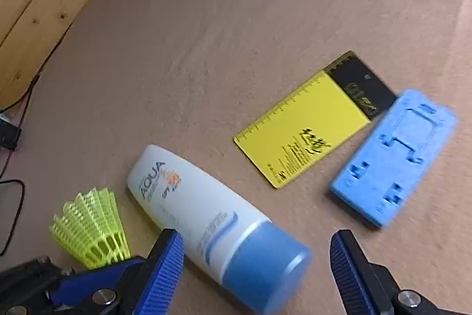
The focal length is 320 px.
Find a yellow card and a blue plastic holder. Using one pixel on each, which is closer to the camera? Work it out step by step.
Yellow card: pixel (305, 131), depth ≈ 19.2 cm
Blue plastic holder: pixel (397, 158), depth ≈ 15.6 cm
Comparison: 15.6 < 19.2
Closer: blue plastic holder
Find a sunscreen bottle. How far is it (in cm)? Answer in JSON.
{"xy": [202, 219], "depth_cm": 16.7}
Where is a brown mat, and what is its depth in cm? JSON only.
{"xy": [305, 13], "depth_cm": 22.9}
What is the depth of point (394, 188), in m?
0.152
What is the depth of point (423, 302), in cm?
7.0
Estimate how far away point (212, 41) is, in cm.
26.3
